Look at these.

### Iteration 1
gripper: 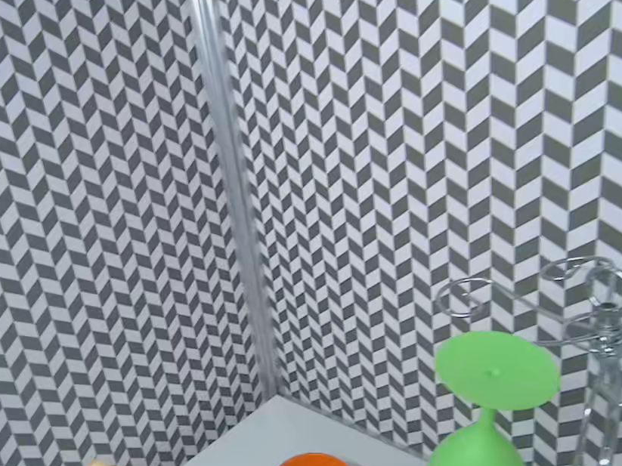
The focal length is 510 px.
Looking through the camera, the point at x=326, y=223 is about seven hundred ninety-nine millimetres away.
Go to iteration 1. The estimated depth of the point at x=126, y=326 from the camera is seven hundred forty-eight millimetres.
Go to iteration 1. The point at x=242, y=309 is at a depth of nine hundred fifty-one millimetres.

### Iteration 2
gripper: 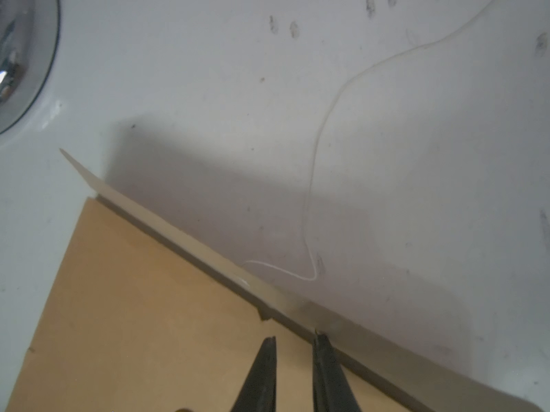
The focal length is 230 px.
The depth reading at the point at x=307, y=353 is one hundred nine millimetres.

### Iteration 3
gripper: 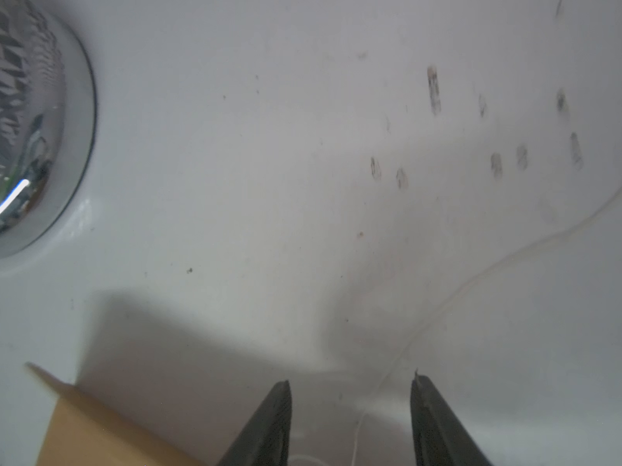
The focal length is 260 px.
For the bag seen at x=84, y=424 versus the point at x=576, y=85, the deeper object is the bag seen at x=84, y=424.
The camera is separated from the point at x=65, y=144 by one hundred forty-seven millimetres.
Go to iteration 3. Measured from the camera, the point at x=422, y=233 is one hundred thirteen millimetres away.
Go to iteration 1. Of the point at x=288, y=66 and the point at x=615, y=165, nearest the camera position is the point at x=615, y=165.
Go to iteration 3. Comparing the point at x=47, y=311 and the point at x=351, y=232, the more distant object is the point at x=47, y=311.
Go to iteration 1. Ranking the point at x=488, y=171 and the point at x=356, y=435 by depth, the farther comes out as the point at x=356, y=435.
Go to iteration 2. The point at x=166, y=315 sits one hundred twenty-nine millimetres from the camera.
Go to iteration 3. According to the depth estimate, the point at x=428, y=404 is seventy-four millimetres from the camera.
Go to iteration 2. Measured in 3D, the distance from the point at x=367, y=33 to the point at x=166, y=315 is one hundred seventy-eight millimetres.
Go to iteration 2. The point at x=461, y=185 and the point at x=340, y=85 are seventy-three millimetres apart.
